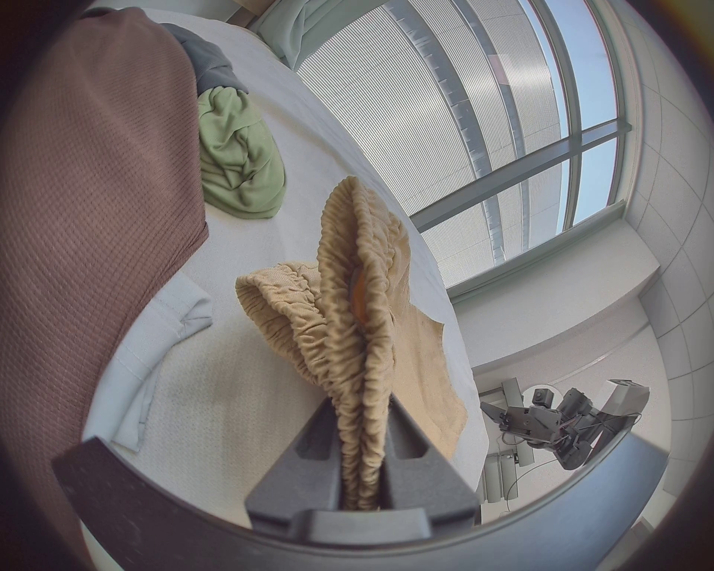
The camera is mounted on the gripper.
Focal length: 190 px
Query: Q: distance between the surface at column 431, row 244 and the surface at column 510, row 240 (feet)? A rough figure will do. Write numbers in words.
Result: three feet
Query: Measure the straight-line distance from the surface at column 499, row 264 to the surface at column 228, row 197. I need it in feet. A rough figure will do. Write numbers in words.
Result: eight feet
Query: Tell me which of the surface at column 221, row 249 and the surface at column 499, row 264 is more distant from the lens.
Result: the surface at column 499, row 264
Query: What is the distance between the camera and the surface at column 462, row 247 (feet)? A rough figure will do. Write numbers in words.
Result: five feet
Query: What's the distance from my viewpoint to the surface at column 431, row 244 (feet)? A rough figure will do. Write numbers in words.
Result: five feet
